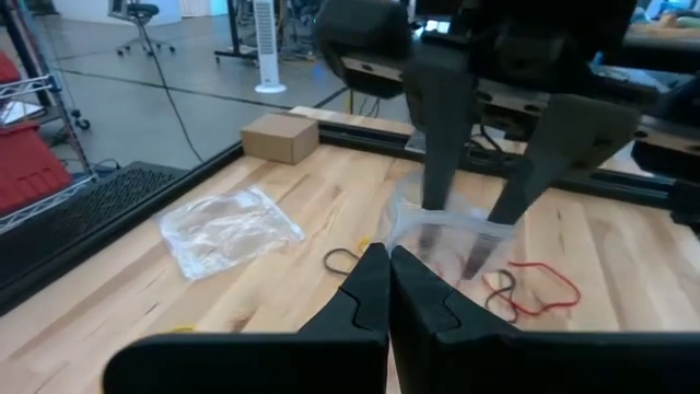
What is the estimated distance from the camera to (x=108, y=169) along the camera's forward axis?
205.2cm

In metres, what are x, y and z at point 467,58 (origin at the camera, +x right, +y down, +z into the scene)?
(0.047, -0.059, 0.146)

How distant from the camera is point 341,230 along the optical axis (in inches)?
19.05

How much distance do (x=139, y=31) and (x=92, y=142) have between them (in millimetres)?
2939

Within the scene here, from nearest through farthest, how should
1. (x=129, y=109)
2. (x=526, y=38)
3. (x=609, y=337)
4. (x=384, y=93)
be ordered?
(x=609, y=337) → (x=526, y=38) → (x=384, y=93) → (x=129, y=109)

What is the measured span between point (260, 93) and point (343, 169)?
3.237m

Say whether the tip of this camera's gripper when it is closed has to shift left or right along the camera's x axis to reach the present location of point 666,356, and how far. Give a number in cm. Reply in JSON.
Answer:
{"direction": "right", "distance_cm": 2.1}

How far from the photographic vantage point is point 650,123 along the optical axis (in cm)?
14.0

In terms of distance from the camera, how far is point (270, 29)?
334.6 cm

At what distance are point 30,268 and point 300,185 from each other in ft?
1.131

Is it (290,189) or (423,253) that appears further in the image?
(290,189)

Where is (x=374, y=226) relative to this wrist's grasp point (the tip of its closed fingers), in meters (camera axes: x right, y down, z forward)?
(0.020, 0.016, 0.386)

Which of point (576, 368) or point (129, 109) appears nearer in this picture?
point (576, 368)

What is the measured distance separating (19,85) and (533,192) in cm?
132.7

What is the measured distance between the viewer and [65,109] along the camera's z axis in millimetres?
1076

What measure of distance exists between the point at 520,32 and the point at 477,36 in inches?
0.63

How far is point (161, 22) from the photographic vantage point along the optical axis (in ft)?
16.083

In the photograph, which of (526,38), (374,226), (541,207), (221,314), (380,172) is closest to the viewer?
(526,38)

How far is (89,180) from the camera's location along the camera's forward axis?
3.884 feet

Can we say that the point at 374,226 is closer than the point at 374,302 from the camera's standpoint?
No

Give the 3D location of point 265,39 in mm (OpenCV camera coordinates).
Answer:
(-844, -1545, 3397)

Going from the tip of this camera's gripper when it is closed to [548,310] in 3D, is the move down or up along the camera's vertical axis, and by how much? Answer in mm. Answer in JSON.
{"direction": "down", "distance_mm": 99}

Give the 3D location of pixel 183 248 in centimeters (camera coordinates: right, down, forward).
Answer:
(-21.1, 6.0, 44.0)

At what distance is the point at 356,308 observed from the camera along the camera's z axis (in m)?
0.065

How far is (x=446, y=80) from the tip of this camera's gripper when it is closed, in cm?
8.0

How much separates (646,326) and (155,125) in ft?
10.425

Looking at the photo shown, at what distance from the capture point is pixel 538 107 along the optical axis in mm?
151
